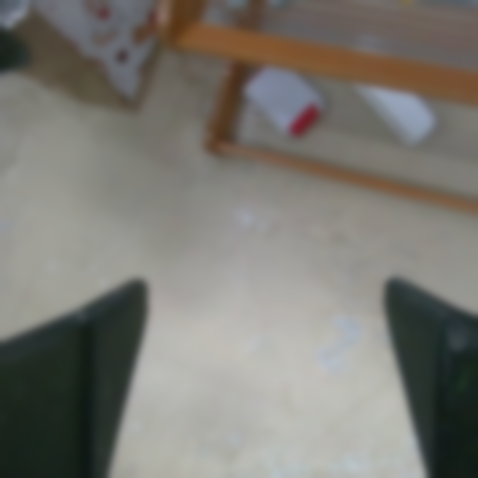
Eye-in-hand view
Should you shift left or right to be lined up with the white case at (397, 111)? right
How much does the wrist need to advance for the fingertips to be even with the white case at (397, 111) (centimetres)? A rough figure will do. 25
